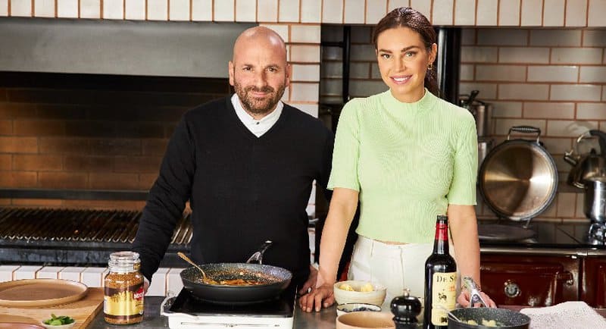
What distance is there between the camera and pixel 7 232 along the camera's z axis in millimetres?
3852

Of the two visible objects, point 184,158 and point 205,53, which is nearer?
point 184,158

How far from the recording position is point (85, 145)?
428cm

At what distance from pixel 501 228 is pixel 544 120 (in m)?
0.85

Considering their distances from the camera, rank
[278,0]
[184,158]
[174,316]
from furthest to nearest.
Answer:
1. [278,0]
2. [184,158]
3. [174,316]

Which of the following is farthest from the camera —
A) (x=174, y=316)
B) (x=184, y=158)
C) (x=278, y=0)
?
(x=278, y=0)

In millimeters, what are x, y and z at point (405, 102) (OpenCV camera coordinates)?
(319, -192, 2469)

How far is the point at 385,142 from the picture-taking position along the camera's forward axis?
8.05 feet

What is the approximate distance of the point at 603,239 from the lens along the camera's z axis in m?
3.90

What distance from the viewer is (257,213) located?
105 inches

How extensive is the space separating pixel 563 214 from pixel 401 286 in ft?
7.70

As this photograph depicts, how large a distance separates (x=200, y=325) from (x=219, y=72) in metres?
2.03

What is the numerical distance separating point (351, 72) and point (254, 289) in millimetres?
2721

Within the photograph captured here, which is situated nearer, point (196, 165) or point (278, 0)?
point (196, 165)

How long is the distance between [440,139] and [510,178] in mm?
2082

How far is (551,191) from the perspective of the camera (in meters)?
4.32

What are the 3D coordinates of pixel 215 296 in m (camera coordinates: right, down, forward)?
(-0.22, 0.34, 2.03)

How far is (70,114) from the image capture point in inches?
168

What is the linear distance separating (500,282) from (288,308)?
1.99m

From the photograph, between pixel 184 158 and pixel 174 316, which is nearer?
pixel 174 316

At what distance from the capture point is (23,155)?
4.30 m

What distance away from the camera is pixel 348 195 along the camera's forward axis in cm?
246

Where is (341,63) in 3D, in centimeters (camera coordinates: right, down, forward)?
(22, -58, 457)
